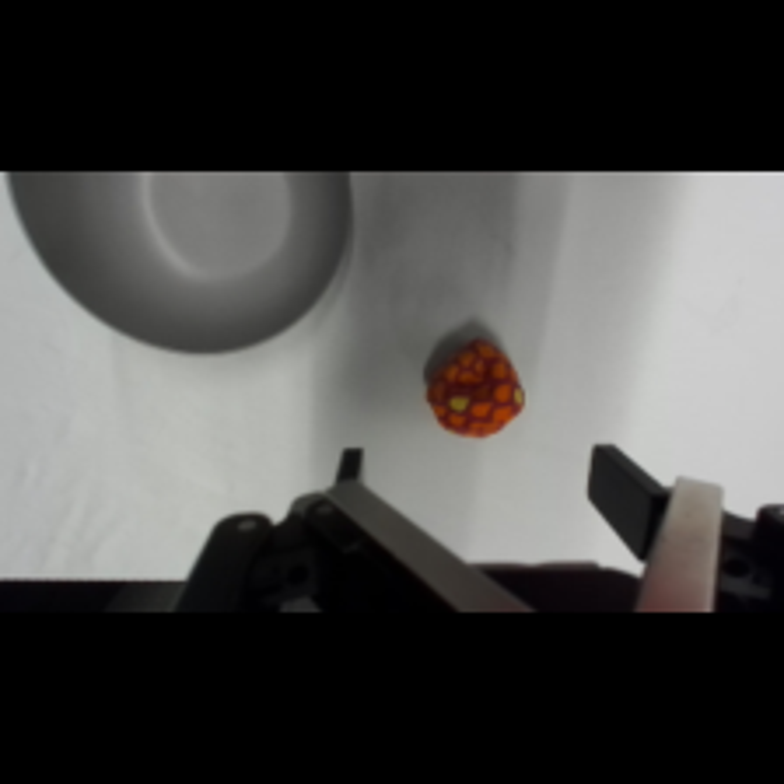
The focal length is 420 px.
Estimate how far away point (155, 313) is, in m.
0.266
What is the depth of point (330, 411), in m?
0.331
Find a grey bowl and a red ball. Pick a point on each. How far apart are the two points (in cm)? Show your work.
Grey bowl: pixel (183, 253), depth: about 28.5 cm
Red ball: pixel (477, 390), depth: about 27.1 cm
Difference in the image plane: about 21.6 cm
Depth difference = 28.5 - 27.1 = 1.4 cm
Straight-line distance = sqrt(difference in the image plane^2 + depth difference^2) = sqrt(21.6^2 + 1.4^2) = 21.6 cm
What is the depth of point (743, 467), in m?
0.364
